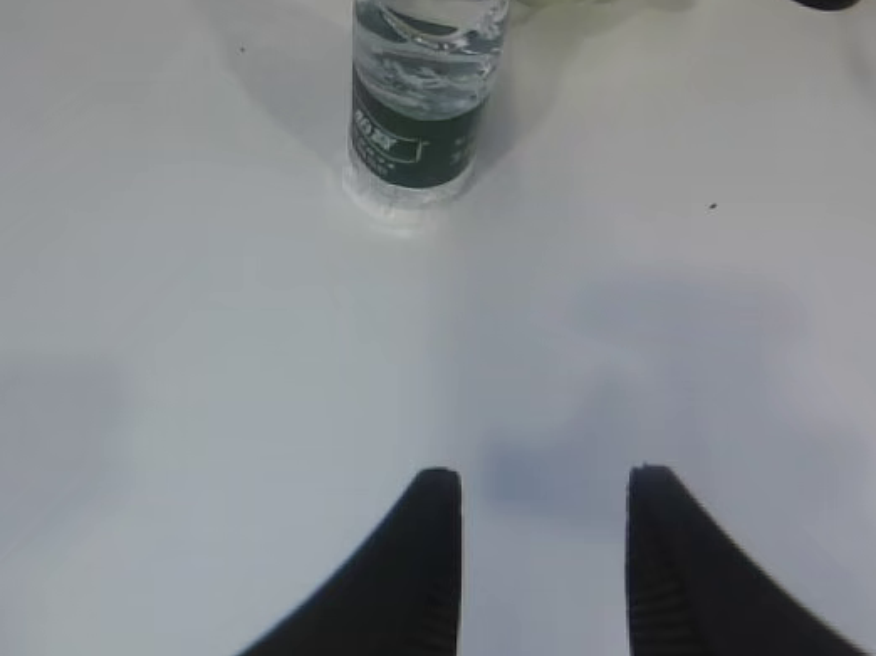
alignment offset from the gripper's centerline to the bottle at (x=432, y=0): Left 3.7 centimeters, up 7.0 centimeters.
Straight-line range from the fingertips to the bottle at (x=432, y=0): 21.5 centimeters.
